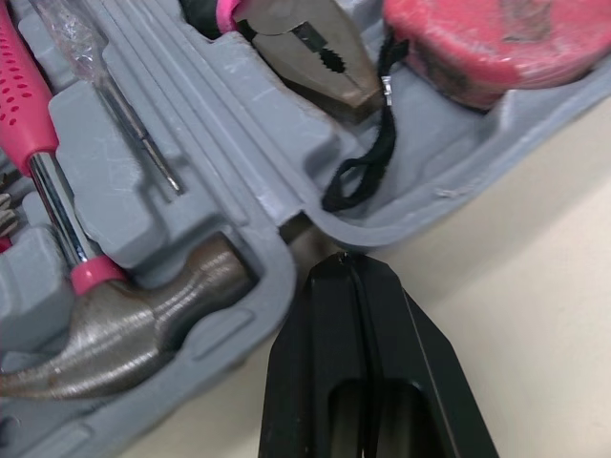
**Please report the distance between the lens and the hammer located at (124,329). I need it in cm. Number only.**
8.9

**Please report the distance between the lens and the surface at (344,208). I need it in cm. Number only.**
8.9

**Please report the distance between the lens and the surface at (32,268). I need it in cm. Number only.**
9.9

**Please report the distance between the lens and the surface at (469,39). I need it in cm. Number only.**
9.4

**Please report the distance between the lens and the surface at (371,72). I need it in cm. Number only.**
10.5

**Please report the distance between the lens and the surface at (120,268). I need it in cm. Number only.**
10.0

